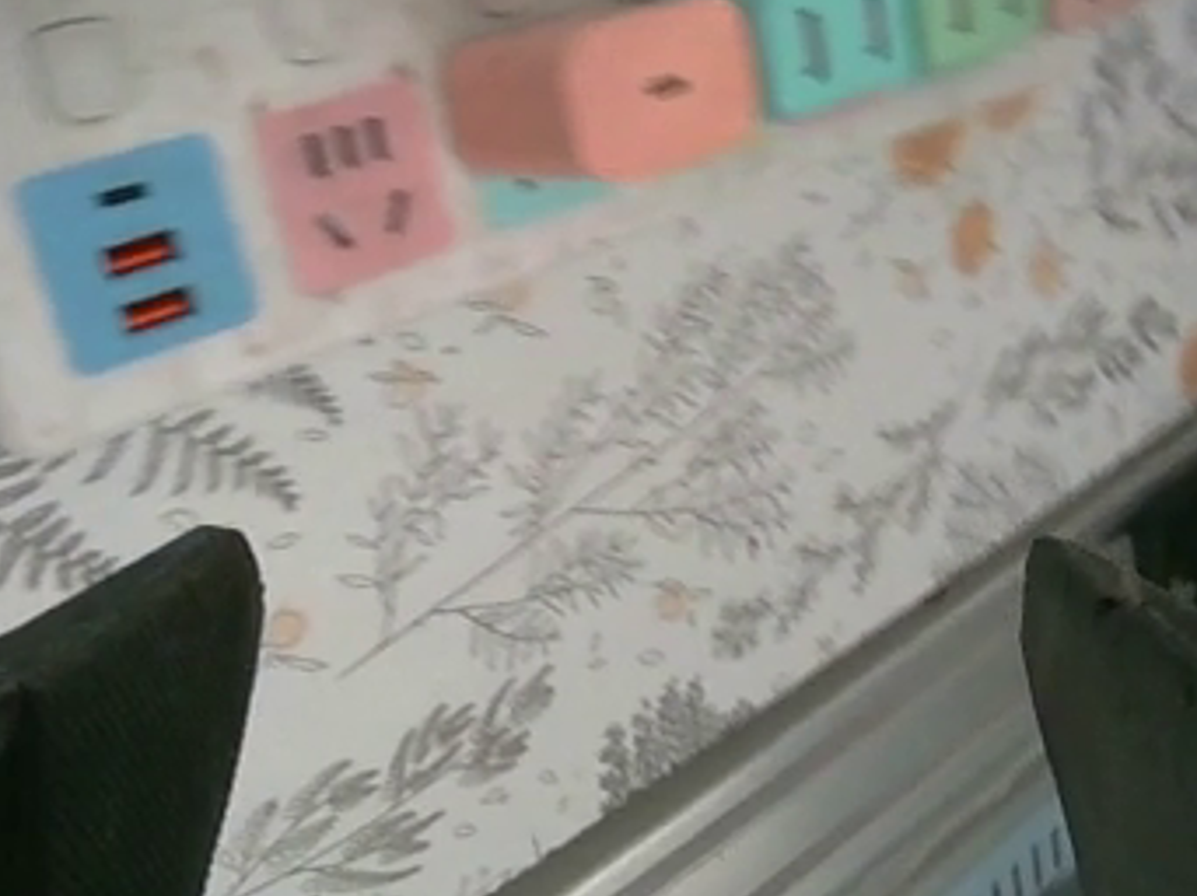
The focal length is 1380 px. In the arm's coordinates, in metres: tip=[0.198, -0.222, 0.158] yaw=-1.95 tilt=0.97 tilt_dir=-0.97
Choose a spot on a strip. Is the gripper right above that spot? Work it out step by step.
Strip: at (218, 141)
Where the gripper would land: (159, 417)
Error right in the picture ≈ 0.001 m
Error up in the picture ≈ 0.051 m
Picture right, in the arm's axes = (cos(yaw), sin(yaw)) = (cos(-1.95), sin(-1.95)) = (-0.370, -0.929)
Picture up, in the arm's axes = (-sin(yaw), cos(yaw)) = (0.929, -0.370)
Move = error right × picture right + error up × picture up = 0.001 × (-0.370, -0.929) + 0.051 × (0.929, -0.370) = (0.047, -0.020) m
Goal = tip + move = (0.198, -0.222) + (0.047, -0.020) = (0.245, -0.242) m
Distance to move = √(0.047² + (-0.020)²) = 0.051 m
Lined up (within 0.02 m)? 0.051 ≥ 0.02, so no
